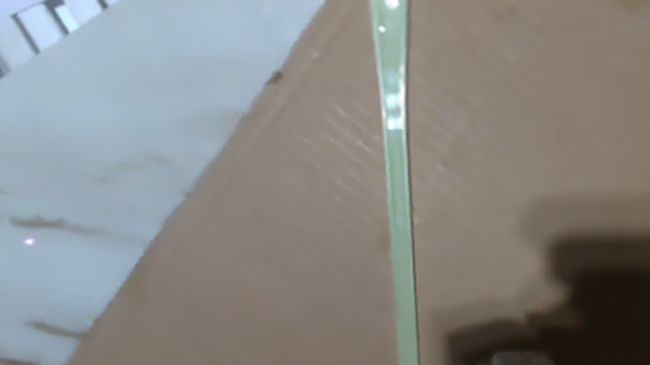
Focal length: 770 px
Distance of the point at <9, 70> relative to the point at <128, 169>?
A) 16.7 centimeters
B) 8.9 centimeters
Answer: B) 8.9 centimeters
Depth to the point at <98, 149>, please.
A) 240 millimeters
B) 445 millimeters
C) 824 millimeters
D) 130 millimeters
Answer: B) 445 millimeters
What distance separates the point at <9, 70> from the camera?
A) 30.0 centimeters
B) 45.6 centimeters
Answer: B) 45.6 centimeters
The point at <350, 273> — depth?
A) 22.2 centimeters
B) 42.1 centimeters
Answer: B) 42.1 centimeters
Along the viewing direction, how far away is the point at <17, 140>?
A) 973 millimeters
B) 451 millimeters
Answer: B) 451 millimeters
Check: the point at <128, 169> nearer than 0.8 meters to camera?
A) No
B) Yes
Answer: B) Yes
